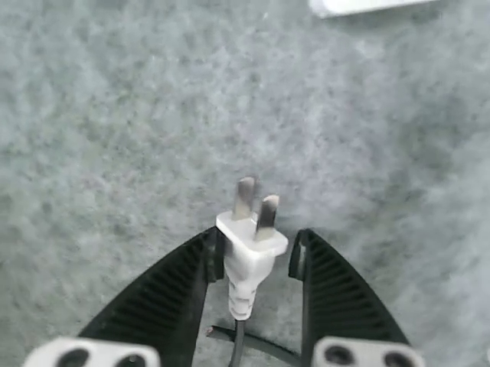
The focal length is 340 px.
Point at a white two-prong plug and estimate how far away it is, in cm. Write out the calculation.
Location: (254, 246)
Endpoints: (225, 252), (287, 242)
Apparent size = √((287 − 225)² + (252 − 242)²) = 63 px
Real size ≈ 2.1 cm
Depth = focal length × real size ÷ apparent size = 340 × 2.1 ÷ 63 = 11.3 cm
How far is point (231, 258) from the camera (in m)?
0.116
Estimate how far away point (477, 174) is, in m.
0.118
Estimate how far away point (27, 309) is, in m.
0.140
